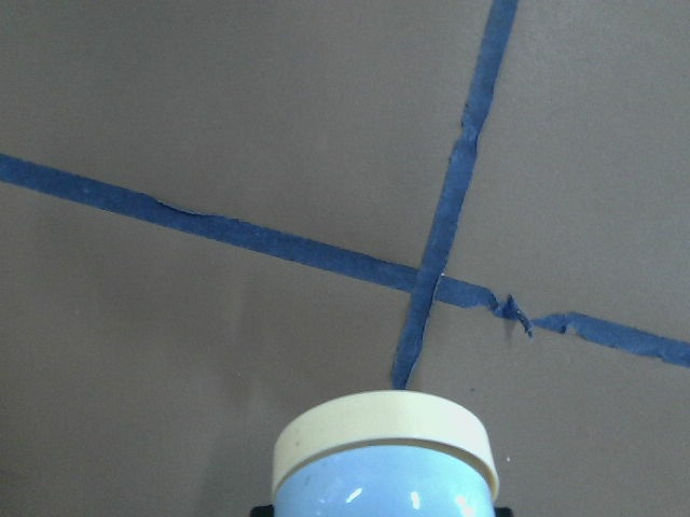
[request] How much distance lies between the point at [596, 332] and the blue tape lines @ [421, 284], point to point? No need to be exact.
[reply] approx 3 inches
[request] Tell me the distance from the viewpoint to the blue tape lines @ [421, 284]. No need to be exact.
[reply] Somewhere near 8 inches.
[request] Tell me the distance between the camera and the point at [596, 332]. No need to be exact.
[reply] Estimated at 8 inches.
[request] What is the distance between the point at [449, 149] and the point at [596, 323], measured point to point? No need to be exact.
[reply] Looks like 4 inches.
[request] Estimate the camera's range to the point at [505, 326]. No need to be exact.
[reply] About 8 inches from the camera.
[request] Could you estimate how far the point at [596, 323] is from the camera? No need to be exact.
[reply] Its depth is about 8 inches.
